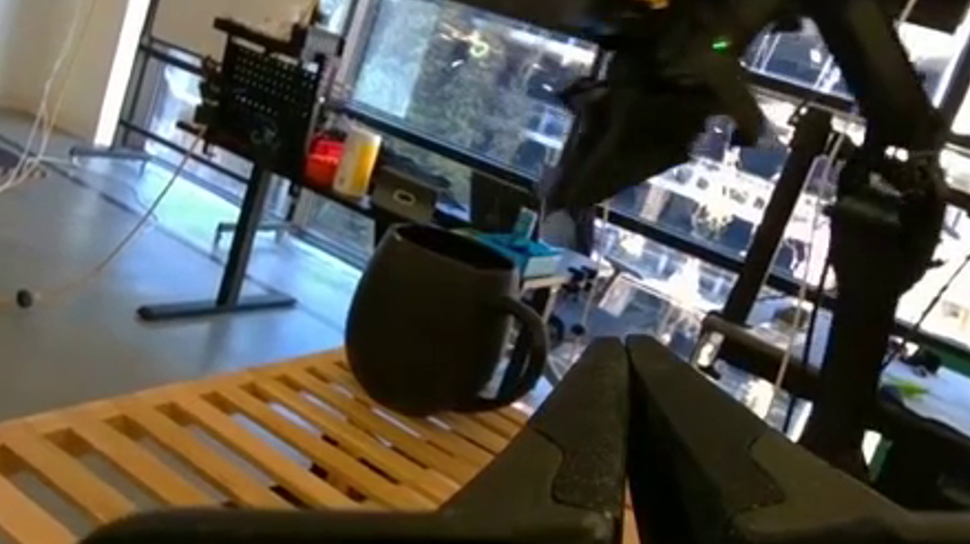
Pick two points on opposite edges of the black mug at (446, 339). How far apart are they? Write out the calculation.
Actual span ≈ 12.1 cm
Edge pixels: (446, 231), (446, 410)
Apparent span = 410 - 231 = 179 px
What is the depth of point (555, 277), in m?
2.43
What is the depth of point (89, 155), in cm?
428.0
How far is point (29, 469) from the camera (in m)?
0.29
